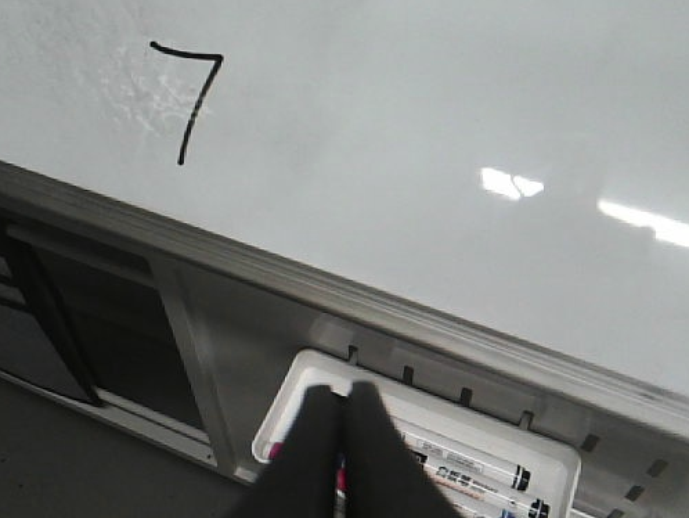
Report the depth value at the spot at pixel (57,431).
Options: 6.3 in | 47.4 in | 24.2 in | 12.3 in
47.4 in
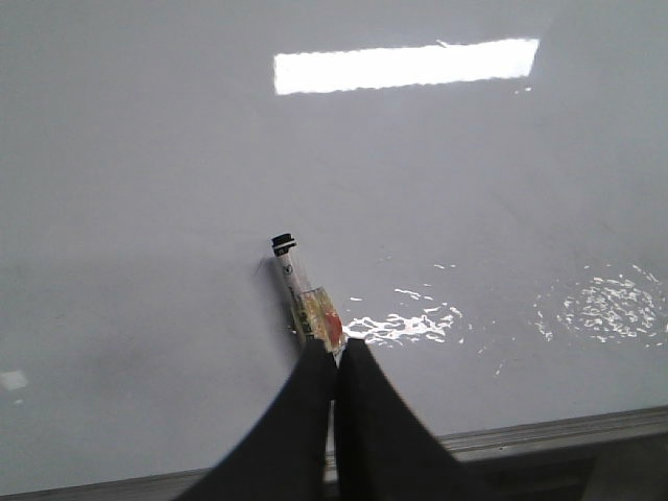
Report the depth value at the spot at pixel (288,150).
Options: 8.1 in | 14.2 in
14.2 in
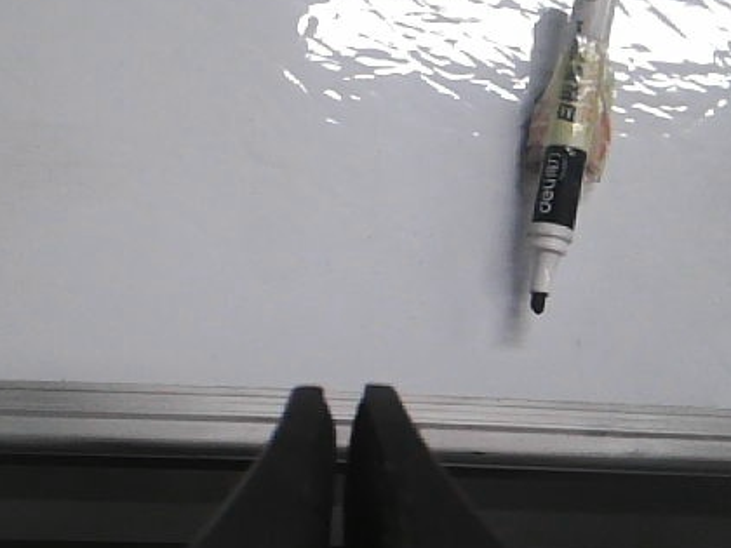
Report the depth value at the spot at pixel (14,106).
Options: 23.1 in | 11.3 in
11.3 in
